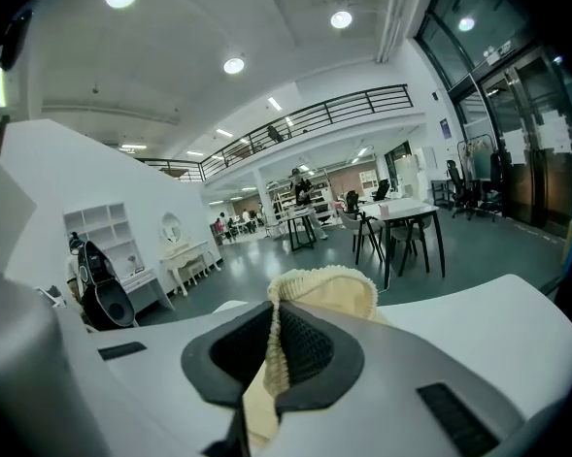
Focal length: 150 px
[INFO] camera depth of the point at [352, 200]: 182.0 in
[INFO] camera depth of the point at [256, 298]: 71.6 in
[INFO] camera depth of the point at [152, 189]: 88.1 in
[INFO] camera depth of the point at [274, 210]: 197.8 in
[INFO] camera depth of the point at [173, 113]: 153.9 in
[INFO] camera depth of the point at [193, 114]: 167.2 in
